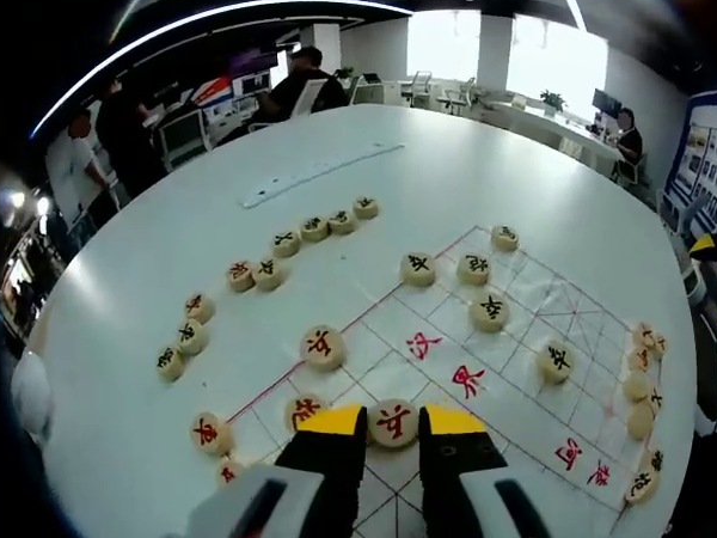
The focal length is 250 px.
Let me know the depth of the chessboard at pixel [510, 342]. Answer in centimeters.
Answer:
Approx. 13.8 cm.
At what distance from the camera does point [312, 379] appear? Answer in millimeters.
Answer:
Approx. 137 mm.
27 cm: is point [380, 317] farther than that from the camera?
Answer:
No.
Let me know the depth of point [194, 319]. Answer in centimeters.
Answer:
Approx. 16.4 cm.
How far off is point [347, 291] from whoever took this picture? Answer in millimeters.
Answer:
Approx. 183 mm.
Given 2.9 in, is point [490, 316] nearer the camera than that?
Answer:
No.
